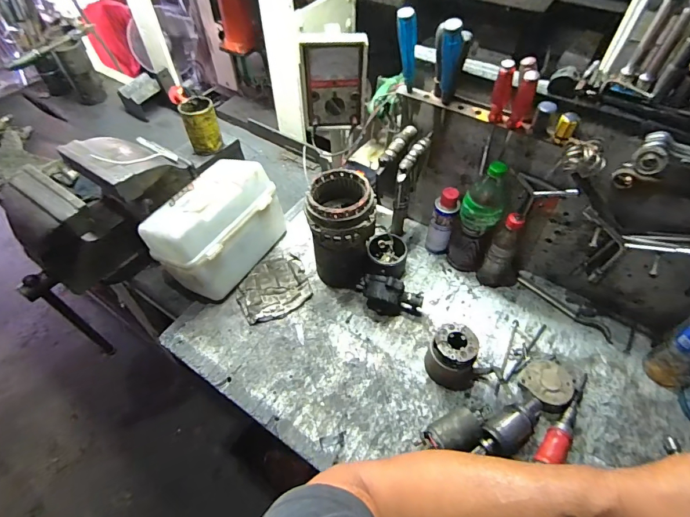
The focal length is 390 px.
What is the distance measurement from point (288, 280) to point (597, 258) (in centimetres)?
59.3

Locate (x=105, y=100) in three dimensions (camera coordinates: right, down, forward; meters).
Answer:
(-0.858, -0.565, 1.354)

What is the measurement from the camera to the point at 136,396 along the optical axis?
1.48 m

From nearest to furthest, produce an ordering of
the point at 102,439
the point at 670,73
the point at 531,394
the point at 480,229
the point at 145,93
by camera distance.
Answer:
the point at 670,73 → the point at 531,394 → the point at 480,229 → the point at 145,93 → the point at 102,439

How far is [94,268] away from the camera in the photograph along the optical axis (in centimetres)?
84.1

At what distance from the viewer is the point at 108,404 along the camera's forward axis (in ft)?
4.78

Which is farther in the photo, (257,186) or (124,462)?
(124,462)

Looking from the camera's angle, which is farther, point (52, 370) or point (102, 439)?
point (52, 370)

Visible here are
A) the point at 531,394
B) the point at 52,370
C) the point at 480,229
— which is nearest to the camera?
the point at 531,394

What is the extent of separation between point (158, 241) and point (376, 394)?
50.4 cm

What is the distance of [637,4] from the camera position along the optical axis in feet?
1.66

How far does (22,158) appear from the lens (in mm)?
1193

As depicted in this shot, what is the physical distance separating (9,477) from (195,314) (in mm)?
1128

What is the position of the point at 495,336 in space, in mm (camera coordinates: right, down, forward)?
(300, 156, 780)

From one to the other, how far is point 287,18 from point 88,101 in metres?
0.83

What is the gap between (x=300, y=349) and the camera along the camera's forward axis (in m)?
0.77

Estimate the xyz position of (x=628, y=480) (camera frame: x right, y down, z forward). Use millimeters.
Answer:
(240, 189, 336)

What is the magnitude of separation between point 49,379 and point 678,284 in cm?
208.1

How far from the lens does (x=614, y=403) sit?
70.5cm

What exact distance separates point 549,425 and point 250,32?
55.65 inches

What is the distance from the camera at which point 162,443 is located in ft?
4.63

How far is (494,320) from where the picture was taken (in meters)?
0.80

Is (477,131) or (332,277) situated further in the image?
(332,277)
